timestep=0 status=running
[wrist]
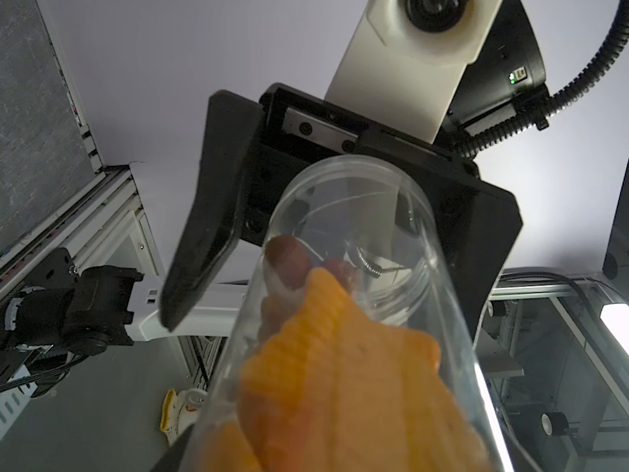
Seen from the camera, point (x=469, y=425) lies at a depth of 7.2 cm.
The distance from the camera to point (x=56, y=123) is 55.5 cm.
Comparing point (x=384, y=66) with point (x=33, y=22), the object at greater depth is point (x=33, y=22).
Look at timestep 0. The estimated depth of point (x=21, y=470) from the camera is 48.6 cm.
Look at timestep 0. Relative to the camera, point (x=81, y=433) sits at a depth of 59.2 cm.
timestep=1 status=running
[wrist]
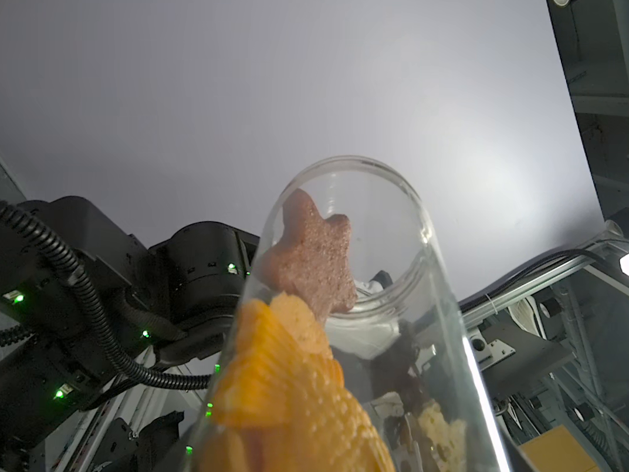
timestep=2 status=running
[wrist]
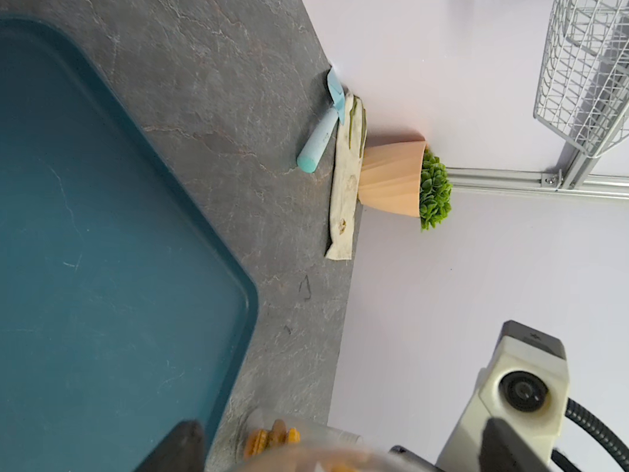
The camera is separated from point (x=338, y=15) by 47.5 cm.
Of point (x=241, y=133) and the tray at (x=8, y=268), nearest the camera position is the tray at (x=8, y=268).
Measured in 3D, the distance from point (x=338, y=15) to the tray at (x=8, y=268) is 42.6 cm.
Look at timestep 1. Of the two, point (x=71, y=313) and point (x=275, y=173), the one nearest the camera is point (x=71, y=313).
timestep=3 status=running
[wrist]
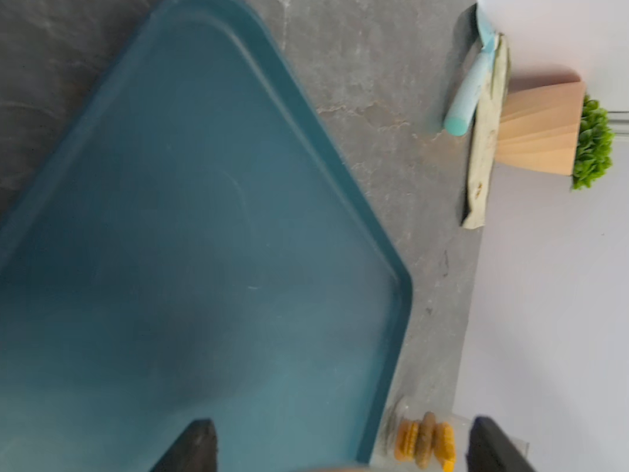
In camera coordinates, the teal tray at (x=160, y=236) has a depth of 14.2 cm.
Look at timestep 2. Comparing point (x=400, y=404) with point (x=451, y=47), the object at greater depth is point (x=400, y=404).
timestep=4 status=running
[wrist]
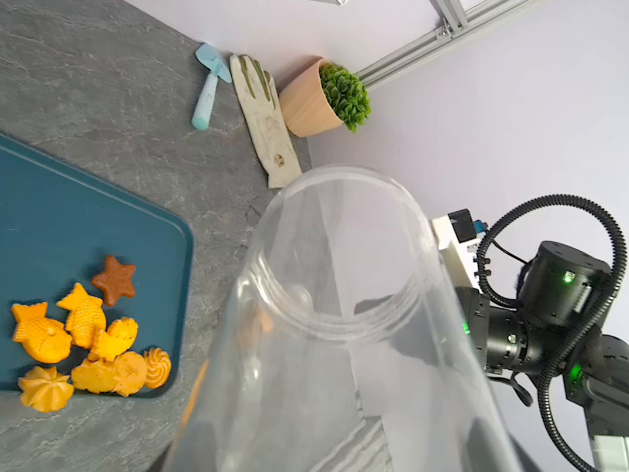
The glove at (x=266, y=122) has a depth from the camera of 77.8 cm.
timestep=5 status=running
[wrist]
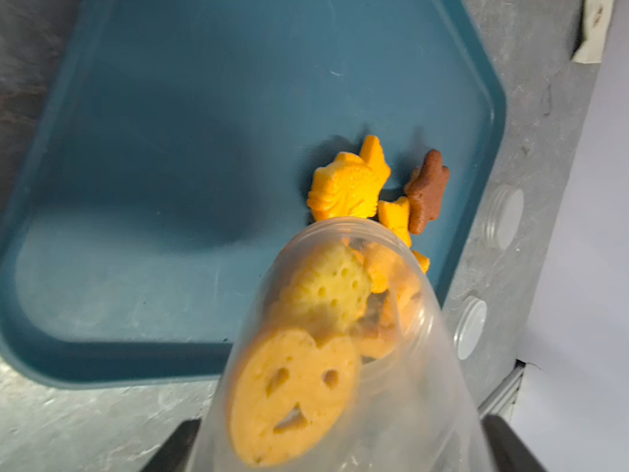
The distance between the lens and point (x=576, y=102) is 53.1 cm.
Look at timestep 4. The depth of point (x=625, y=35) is 65.1 cm.
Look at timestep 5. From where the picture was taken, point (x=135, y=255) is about 14.3 cm away.
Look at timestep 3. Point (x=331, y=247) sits 24.2 cm from the camera.
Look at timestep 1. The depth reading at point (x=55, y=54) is 62.0 cm.
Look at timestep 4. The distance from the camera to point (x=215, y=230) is 61.4 cm.
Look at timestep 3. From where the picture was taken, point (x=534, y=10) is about 45.9 cm away.
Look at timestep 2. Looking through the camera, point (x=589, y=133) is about 57.9 cm away.
